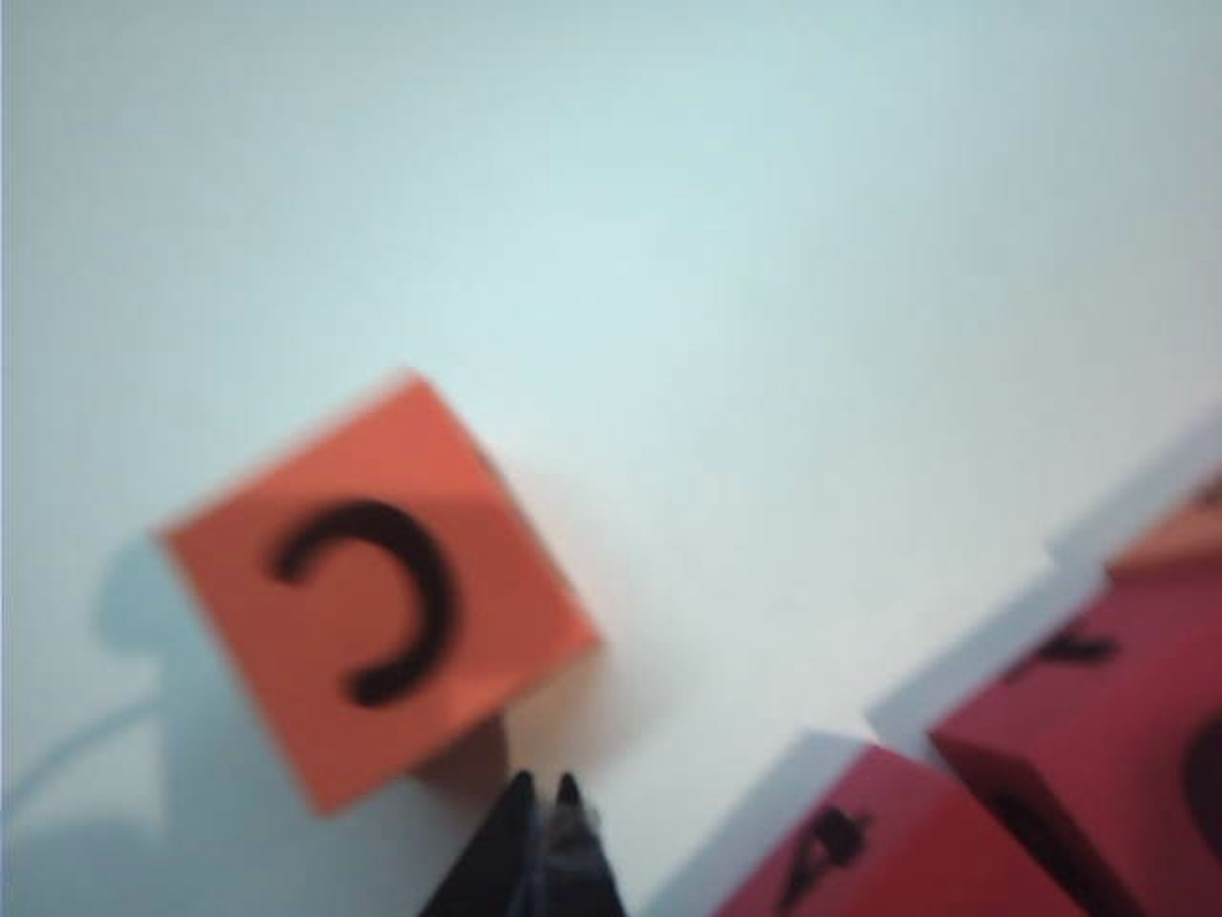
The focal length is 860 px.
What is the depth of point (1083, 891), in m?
0.146
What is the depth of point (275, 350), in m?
0.191
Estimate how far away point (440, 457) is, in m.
0.135
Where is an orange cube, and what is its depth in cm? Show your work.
Location: (379, 585)
Opposite edges: (292, 455), (464, 733)
Span in pixels = √((464 - 292)² + (733 - 455)²) = 327 px
Actual span ≈ 5.0 cm
Distance from the camera = focal length · actual span / span in pixels = 860 · 5.0 / 327 = 13.1 cm
